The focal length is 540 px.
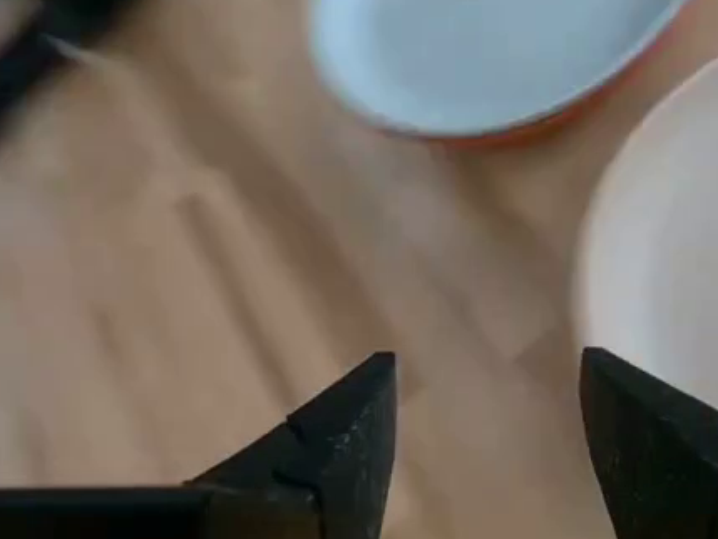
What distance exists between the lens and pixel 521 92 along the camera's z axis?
23.8 cm

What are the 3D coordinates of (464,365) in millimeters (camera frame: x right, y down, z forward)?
(56, 51, 281)

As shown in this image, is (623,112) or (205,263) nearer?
(623,112)

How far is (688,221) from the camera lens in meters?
0.184

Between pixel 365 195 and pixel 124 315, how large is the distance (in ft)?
0.649

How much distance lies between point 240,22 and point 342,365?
0.879 feet

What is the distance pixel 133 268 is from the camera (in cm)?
41.4

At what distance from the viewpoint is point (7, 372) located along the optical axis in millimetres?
453

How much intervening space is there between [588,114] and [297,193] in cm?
18.3

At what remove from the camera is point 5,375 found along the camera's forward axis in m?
0.453

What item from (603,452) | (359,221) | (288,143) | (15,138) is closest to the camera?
(603,452)

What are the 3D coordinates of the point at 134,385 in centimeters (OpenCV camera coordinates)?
(-14.8, 7.8, 38.8)

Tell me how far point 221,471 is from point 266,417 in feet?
0.919

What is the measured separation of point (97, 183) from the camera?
0.452 meters

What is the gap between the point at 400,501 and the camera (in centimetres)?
28.3

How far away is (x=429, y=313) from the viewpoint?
0.975 feet

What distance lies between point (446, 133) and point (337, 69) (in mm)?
67

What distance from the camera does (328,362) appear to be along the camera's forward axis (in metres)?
0.321

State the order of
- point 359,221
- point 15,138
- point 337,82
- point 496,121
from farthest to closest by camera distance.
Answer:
point 15,138 → point 359,221 → point 337,82 → point 496,121

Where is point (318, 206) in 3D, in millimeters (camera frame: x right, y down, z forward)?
(-24, -39, 349)

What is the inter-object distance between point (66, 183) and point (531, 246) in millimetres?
378

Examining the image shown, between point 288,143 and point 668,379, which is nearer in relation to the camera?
point 668,379

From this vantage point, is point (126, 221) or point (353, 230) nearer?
point (353, 230)
